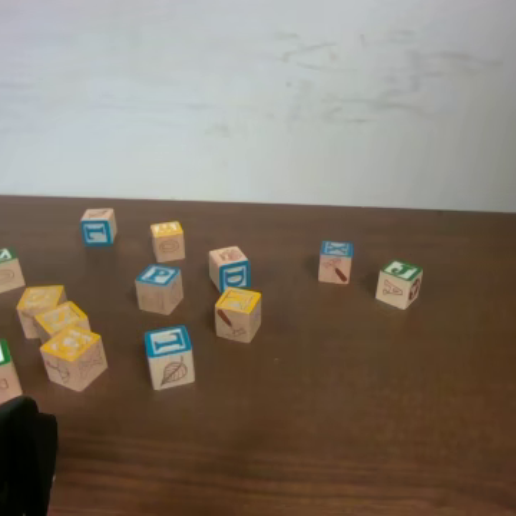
TCP to the yellow block seen at 240,300 along tool axis:
25.5 cm.
the yellow block seen at 240,300 left/right of gripper:
Left.
